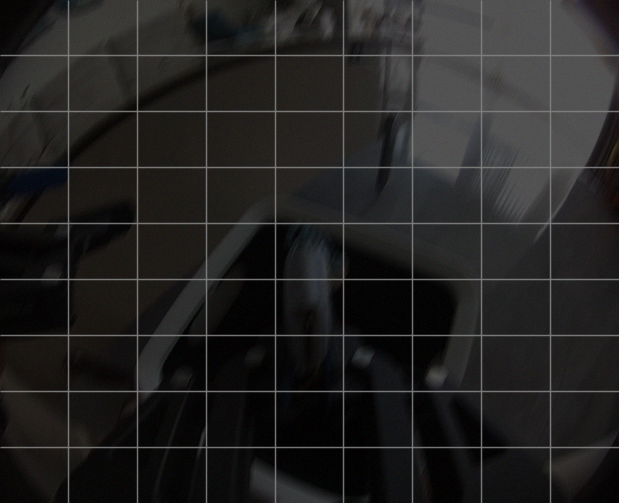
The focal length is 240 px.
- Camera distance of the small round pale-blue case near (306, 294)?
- 77 mm
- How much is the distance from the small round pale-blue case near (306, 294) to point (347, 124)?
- 397 mm
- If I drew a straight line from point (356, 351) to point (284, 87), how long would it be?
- 300 mm
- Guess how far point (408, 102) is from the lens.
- 469 mm
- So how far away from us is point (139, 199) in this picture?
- 203 mm
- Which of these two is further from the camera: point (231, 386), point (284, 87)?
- point (284, 87)
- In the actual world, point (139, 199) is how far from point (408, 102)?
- 601 mm
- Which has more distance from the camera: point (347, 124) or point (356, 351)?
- point (347, 124)
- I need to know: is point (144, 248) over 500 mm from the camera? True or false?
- false
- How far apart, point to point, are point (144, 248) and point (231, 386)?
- 257 mm
